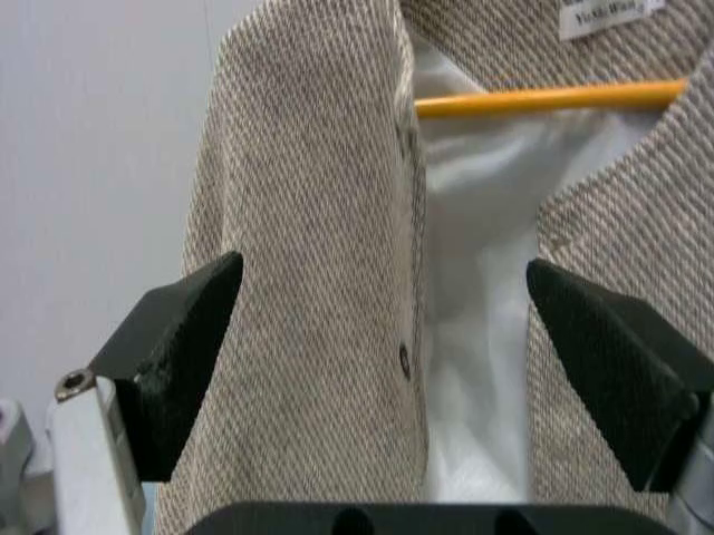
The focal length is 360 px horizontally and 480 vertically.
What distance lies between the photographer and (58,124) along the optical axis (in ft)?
1.43

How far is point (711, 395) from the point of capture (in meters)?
0.07

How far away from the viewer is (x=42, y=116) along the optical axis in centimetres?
42.5

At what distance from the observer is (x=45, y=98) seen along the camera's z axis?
42.1 cm

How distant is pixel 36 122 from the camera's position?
423 mm

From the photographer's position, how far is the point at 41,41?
0.41 meters

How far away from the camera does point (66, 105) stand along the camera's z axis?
43.6 cm
